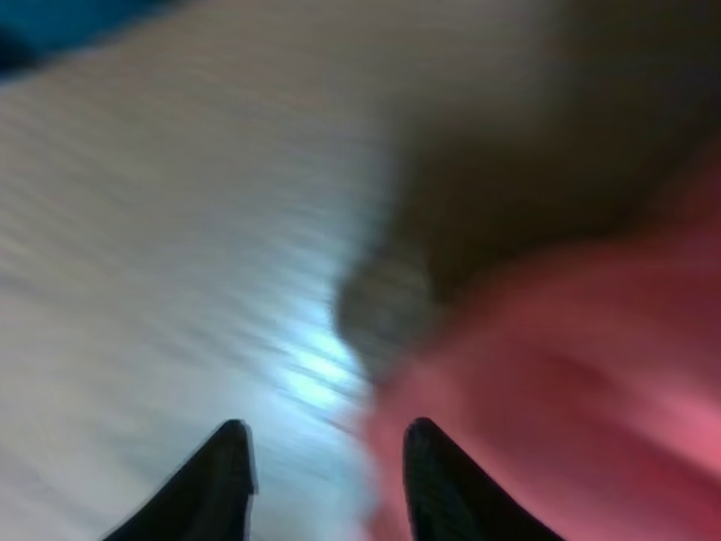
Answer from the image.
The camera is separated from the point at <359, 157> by 125 mm.
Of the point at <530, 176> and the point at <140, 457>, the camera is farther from the point at <140, 457>.
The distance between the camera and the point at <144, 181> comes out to 134 mm.
